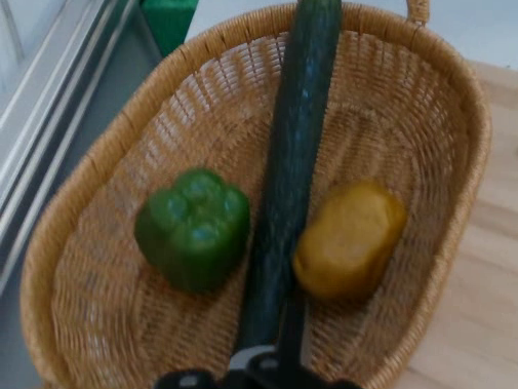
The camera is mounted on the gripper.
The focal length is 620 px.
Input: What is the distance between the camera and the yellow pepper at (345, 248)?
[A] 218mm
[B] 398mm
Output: [B] 398mm
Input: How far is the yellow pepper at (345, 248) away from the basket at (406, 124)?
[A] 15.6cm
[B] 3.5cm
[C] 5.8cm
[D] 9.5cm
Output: [A] 15.6cm
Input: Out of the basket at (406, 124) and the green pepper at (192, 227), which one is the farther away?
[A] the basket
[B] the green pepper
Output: [A] the basket
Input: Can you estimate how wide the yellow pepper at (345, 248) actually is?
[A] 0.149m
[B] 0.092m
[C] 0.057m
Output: [C] 0.057m
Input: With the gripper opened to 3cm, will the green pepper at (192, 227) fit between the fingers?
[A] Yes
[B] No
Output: [B] No
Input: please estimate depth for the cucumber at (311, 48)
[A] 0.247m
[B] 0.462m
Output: [B] 0.462m
